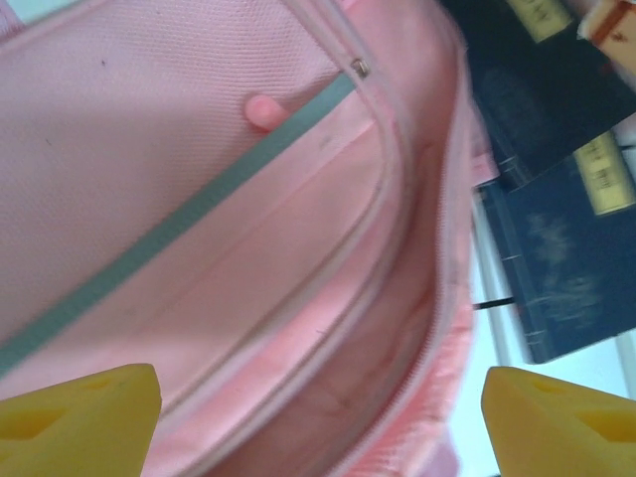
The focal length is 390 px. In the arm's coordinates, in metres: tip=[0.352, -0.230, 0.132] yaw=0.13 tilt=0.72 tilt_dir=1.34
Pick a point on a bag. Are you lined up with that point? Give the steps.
Bag: pixel (237, 181)
Where the gripper would land if lowered vertically: (268, 357)
Offset right in the picture ≈ -0.017 m
Offset up in the picture ≈ 0.072 m
Picture right, in the arm's axes = (cos(yaw), sin(yaw)) = (cos(0.13), sin(0.13)) = (0.992, 0.130)
Picture up, in the arm's axes = (-sin(yaw), cos(yaw)) = (-0.130, 0.992)
Move = offset right * picture right + offset up * picture up = -0.017 * (0.992, 0.130) + 0.072 * (-0.130, 0.992) = (-0.026, 0.069) m
New position = tip + move = (0.352, -0.230) + (-0.026, 0.069) = (0.326, -0.161) m
Length of the move = sqrt((-0.026)^2 + 0.069^2) = 0.074 m
Lined up (within 0.02 m)? 0.074 >= 0.02, so no
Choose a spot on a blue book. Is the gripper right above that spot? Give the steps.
Blue book: pixel (563, 229)
Where the gripper would land if lowered vertically: (268, 357)
Offset right in the picture ≈ 0.202 m
Offset up in the picture ≈ 0.074 m
Picture right, in the arm's axes = (cos(yaw), sin(yaw)) = (cos(0.13), sin(0.13)) = (0.992, 0.130)
Picture up, in the arm's axes = (-sin(yaw), cos(yaw)) = (-0.130, 0.992)
Move = offset right * picture right + offset up * picture up = 0.202 * (0.992, 0.130) + 0.074 * (-0.130, 0.992) = (0.191, 0.100) m
New position = tip + move = (0.352, -0.230) + (0.191, 0.100) = (0.543, -0.130) m
Length of the move = sqrt(0.191^2 + 0.100^2) = 0.216 m
Lined up (within 0.02 m)? 0.216 >= 0.02, so no
